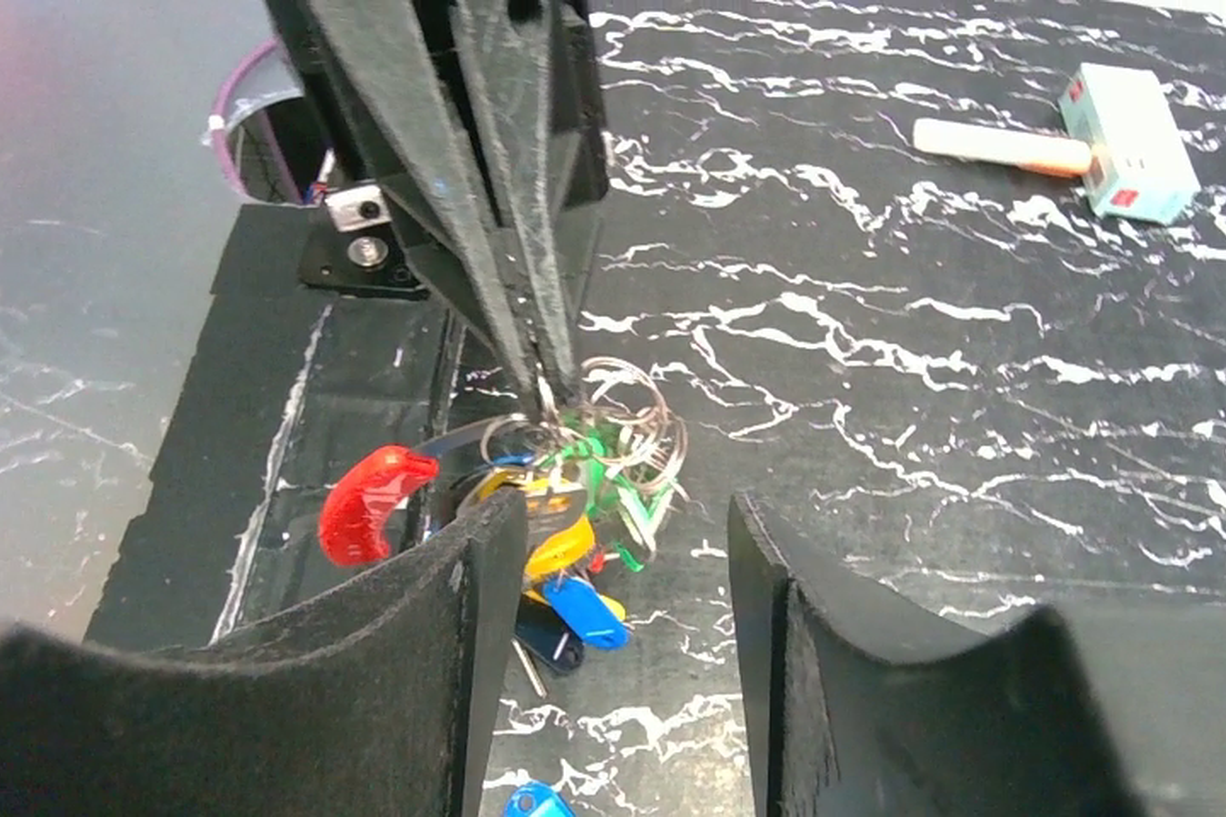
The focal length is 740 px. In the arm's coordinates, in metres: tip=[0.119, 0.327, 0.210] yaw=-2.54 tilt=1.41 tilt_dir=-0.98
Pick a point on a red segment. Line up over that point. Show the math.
Red segment: pixel (392, 472)
Where the gripper would land: (591, 689)
Gap right in the image ≈ -0.055 m
Gap up in the image ≈ 0.021 m
Image right, in the arm's axes = (cos(yaw), sin(yaw)) = (cos(-2.54), sin(-2.54)) = (-0.824, -0.566)
Image up, in the arm's axes = (-sin(yaw), cos(yaw)) = (0.566, -0.824)
Move = gap right · image right + gap up · image up = -0.055 · (-0.824, -0.566) + 0.021 · (0.566, -0.824) = (0.057, 0.014) m
Target = tip + move = (0.119, 0.327) + (0.057, 0.014) = (0.176, 0.341) m
Length of the move = √(0.057² + 0.014²) = 0.059 m
Lined up already (within 0.02 m)? 0.059 ≥ 0.02, so no
